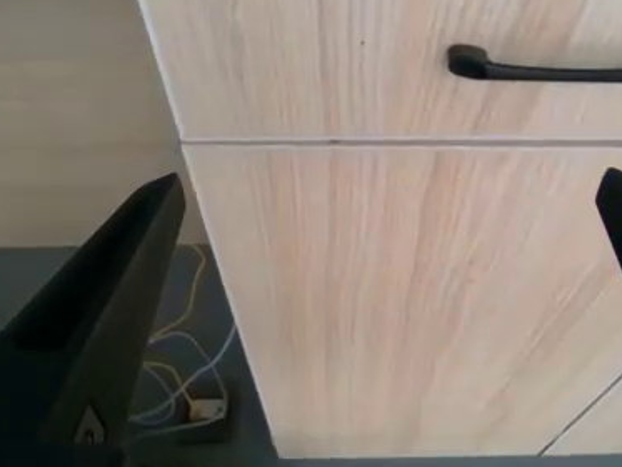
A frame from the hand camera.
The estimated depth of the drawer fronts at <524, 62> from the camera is 29cm.
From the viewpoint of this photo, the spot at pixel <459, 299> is 51cm away.
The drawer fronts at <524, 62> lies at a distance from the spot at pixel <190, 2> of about 18cm.
